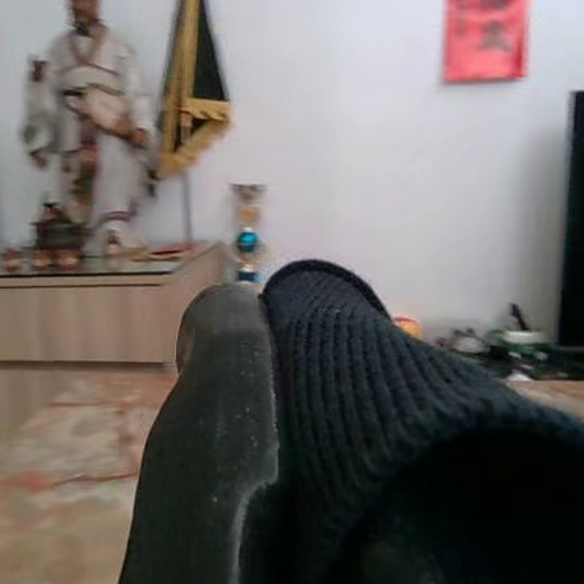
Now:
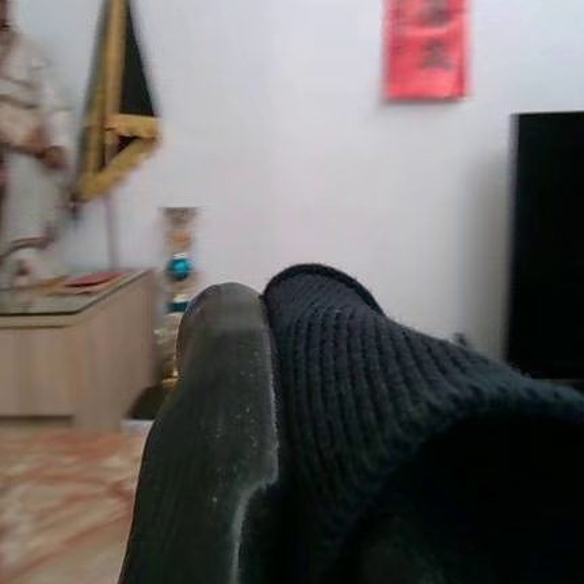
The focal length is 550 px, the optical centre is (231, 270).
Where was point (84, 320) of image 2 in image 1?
[173, 281]
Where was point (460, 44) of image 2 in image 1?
[519, 24]
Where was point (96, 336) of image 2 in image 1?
[183, 296]
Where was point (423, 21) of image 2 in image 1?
[483, 3]
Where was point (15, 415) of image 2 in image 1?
[115, 361]
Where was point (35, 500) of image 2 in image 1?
[151, 418]
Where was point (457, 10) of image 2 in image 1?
out of view
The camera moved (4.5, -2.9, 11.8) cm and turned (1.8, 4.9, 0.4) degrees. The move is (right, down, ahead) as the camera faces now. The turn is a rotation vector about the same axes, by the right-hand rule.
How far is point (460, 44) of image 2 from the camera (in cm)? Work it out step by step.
Same point in image 1: (519, 24)
Lens distortion: small
With the camera's turn undone = (519, 24) rotated by (-1.8, -4.9, -0.4) degrees = (457, 52)
Shift in y = 52 − 44 = 8 px, too small to triangulate
Estimated depth ≈ 123.1 cm
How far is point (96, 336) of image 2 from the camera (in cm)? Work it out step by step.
Same point in image 1: (183, 296)
Lens distortion: small
With the camera's turn undone = (183, 296) rotated by (-1.8, -4.9, -0.4) degrees = (135, 314)
Shift in x = 135 − 96 = 39 px
Pixels from centre = 135 − 231 = -96 px
Depth = (focal length × move right − pixels from centre × move ahead) ÷ shift = (550 × 4.5 − (-96) × 11.8) ÷ 39 = (2475 − (-1132.8)) ÷ 39 = 3607.8 ÷ 39 = 92.5 cm
